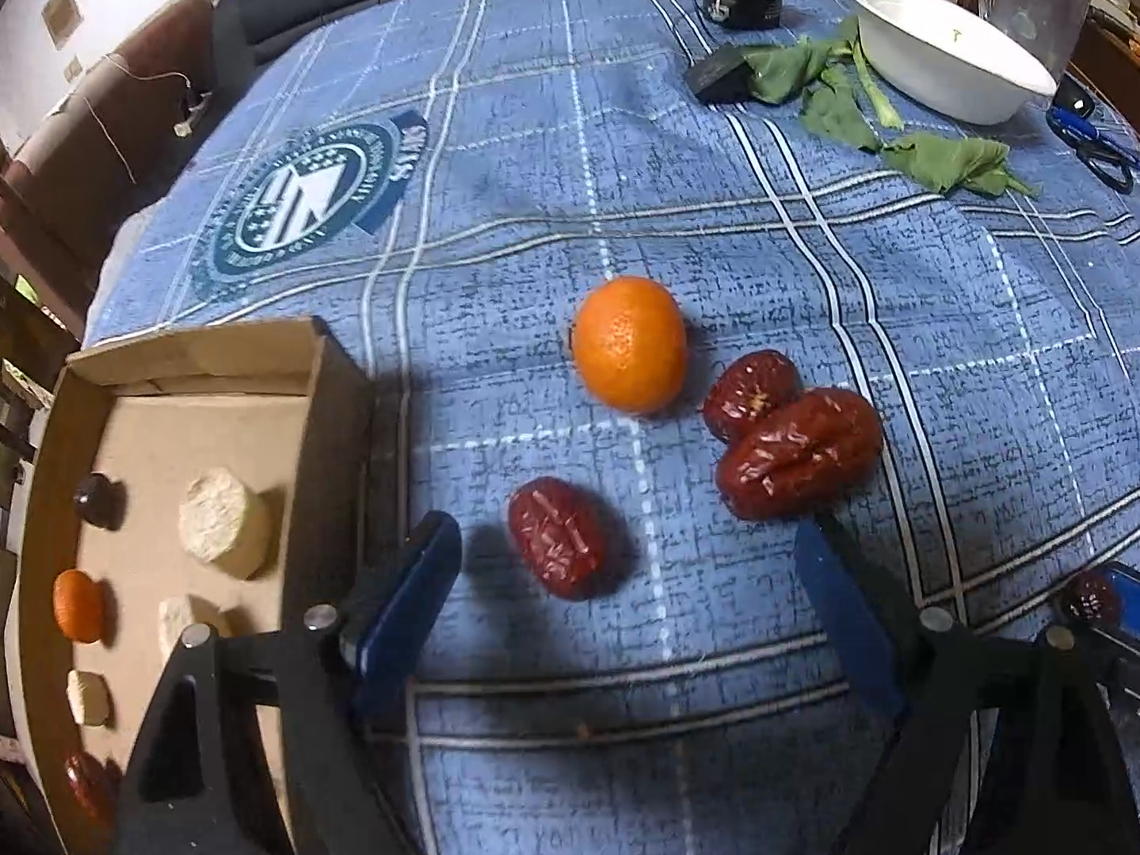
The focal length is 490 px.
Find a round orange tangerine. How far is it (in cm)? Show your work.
Pixel: (631, 344)
Opposite edges: (629, 276), (629, 414)
Size in the image = 414 − 276 = 138 px
Actual size ≈ 3.4 cm
Depth = focal length × actual size / size in the image = 490 × 3.4 / 138 = 12.1 cm
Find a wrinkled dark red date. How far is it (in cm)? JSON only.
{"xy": [559, 536], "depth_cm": 10.5}
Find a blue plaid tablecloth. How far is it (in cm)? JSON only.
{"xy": [793, 282], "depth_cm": 15.0}
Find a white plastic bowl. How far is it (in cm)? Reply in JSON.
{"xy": [951, 52], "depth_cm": 15.7}
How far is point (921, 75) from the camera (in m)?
0.189
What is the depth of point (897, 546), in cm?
11.3
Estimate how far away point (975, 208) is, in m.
0.172
